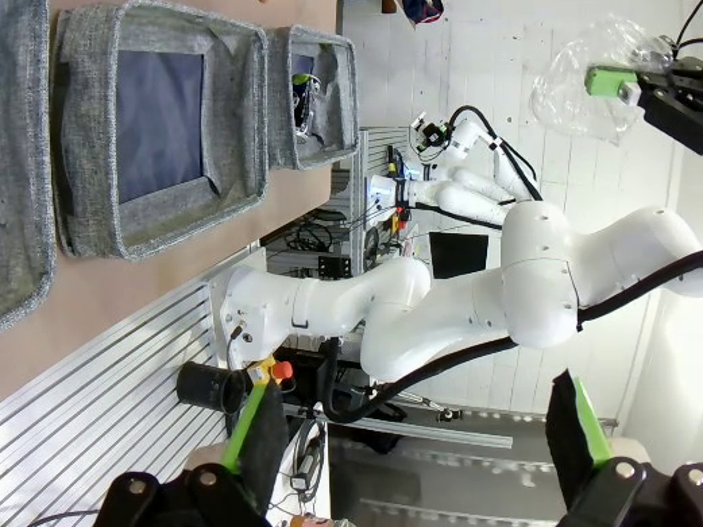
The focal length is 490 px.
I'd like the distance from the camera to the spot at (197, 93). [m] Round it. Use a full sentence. The z-distance from the camera to the spot at (197, 93) is 0.6 m.
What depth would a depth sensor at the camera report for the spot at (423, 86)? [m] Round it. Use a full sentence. In this image, the depth of the spot at (423, 86) is roughly 3.5 m.
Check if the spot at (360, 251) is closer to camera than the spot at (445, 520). yes
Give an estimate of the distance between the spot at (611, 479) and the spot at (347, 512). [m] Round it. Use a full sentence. The direct distance between the spot at (611, 479) and the spot at (347, 512) works out to 3.4 m.
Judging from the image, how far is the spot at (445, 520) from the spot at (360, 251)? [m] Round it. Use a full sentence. Between the spot at (445, 520) and the spot at (360, 251), the distance is 2.1 m.
